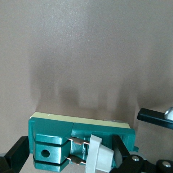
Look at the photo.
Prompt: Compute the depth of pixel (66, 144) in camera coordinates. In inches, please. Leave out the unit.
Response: 5.4

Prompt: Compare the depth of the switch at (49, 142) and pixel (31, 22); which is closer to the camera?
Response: switch at (49, 142)

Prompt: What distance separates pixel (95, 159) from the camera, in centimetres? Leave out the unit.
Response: 13.0

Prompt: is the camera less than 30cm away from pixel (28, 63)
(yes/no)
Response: Yes.

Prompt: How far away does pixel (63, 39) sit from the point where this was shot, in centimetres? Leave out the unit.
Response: 15.8

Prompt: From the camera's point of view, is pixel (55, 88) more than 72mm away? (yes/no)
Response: Yes.

